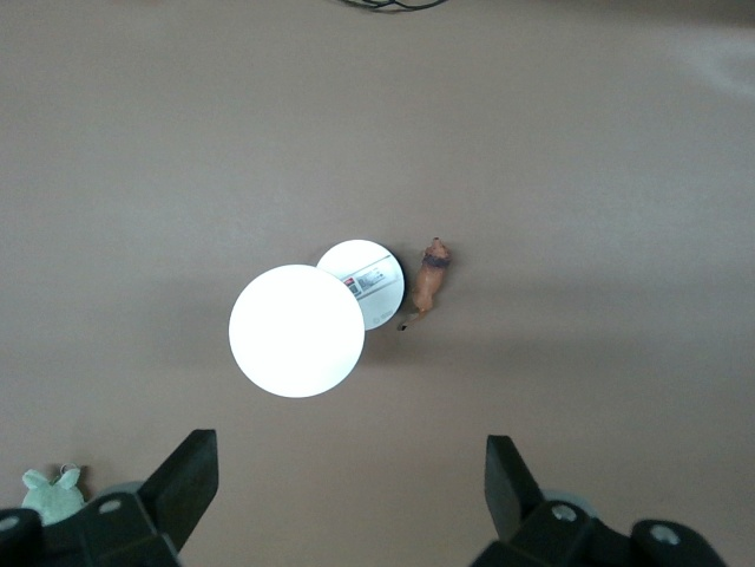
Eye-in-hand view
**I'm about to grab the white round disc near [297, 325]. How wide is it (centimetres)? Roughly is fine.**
12 centimetres

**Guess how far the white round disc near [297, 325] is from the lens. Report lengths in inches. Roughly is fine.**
16 inches

